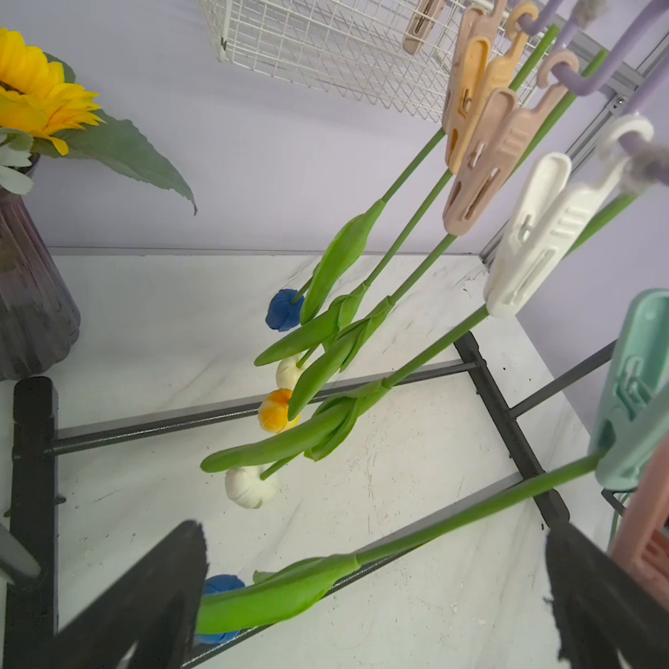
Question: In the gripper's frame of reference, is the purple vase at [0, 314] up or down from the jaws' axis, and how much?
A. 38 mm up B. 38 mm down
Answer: B. 38 mm down

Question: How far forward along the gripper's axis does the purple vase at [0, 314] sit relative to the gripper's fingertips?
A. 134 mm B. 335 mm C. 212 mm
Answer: C. 212 mm

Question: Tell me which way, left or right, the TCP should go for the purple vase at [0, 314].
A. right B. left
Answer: B. left

